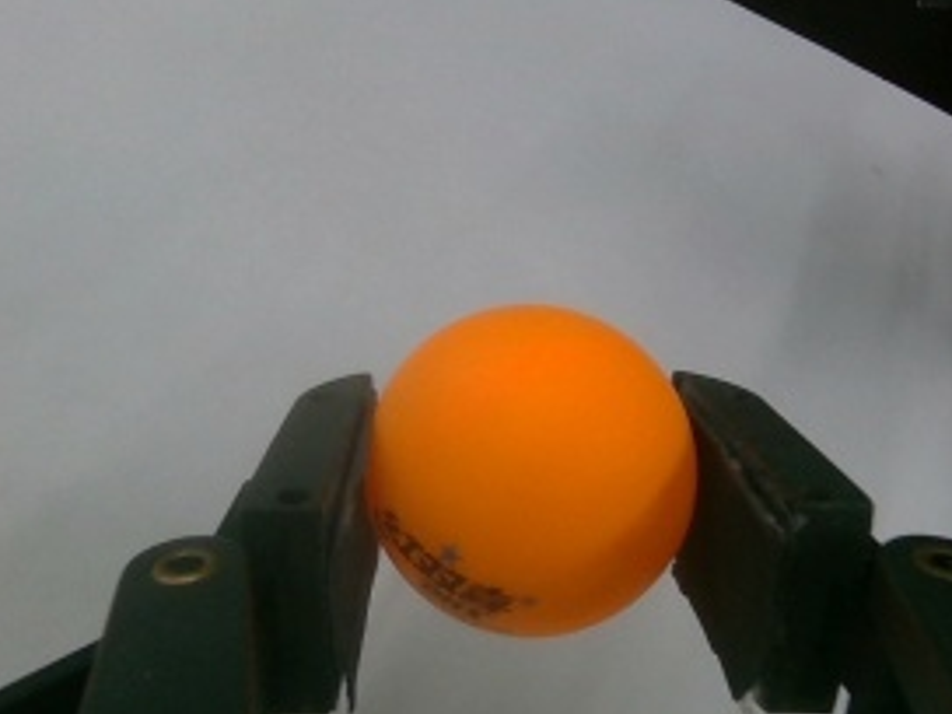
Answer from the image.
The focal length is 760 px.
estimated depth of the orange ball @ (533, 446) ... 6.7 cm
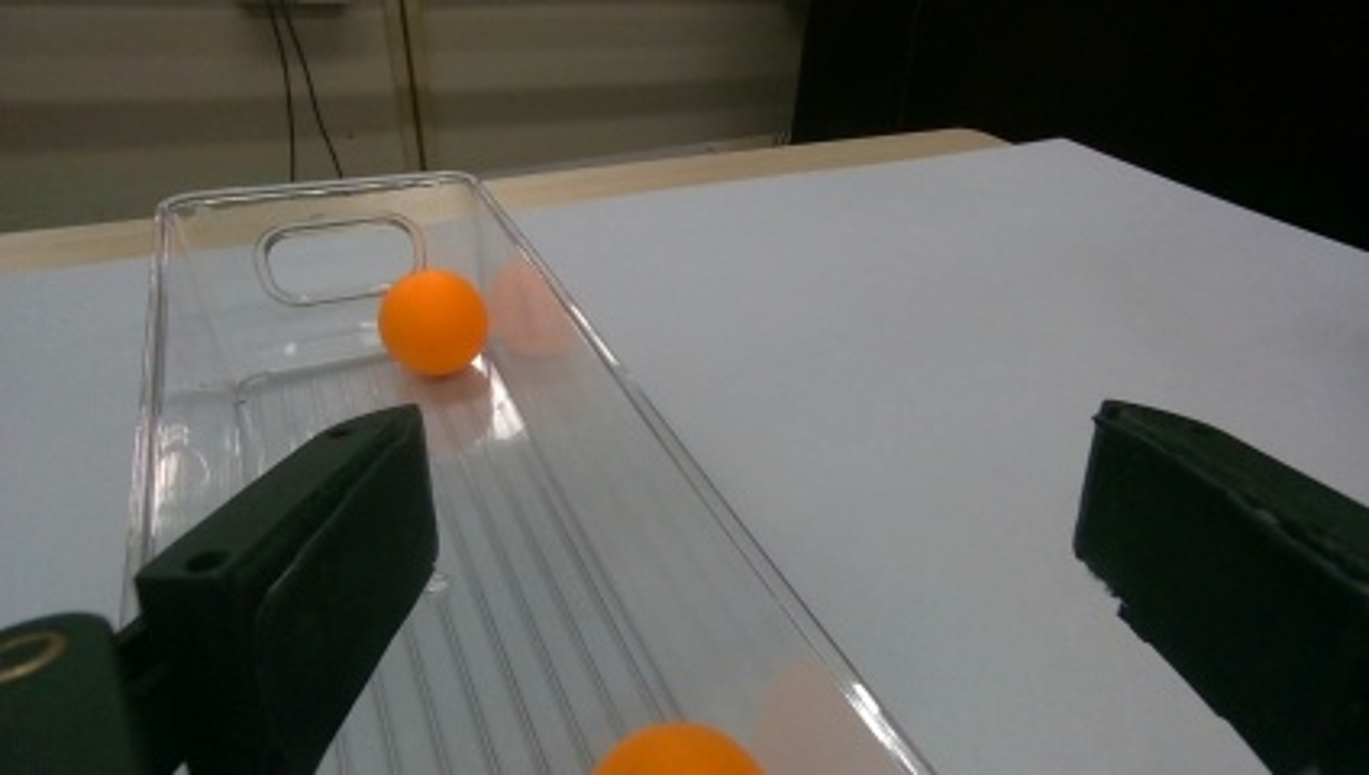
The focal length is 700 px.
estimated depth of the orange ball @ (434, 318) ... 25.5 cm
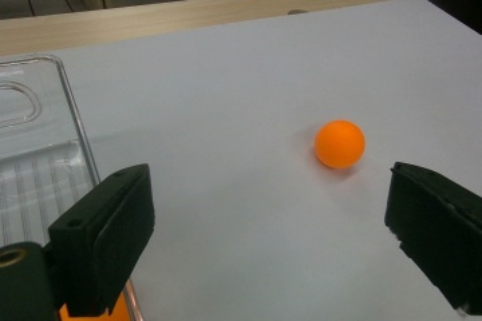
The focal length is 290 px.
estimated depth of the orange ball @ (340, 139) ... 22.4 cm
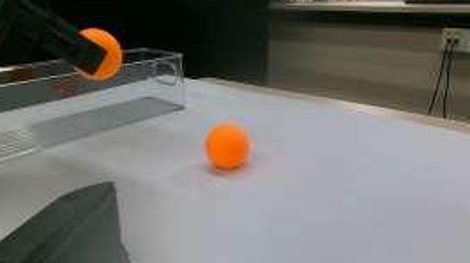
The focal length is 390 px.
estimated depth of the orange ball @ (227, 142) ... 33.2 cm
